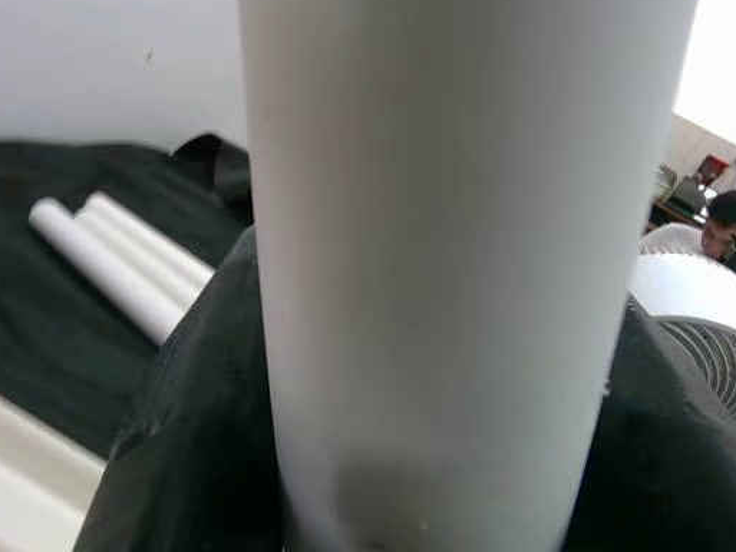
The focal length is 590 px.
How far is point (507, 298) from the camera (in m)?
0.061
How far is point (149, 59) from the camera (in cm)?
62.5
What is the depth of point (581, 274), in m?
0.062
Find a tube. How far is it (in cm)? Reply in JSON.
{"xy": [152, 311], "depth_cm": 40.6}
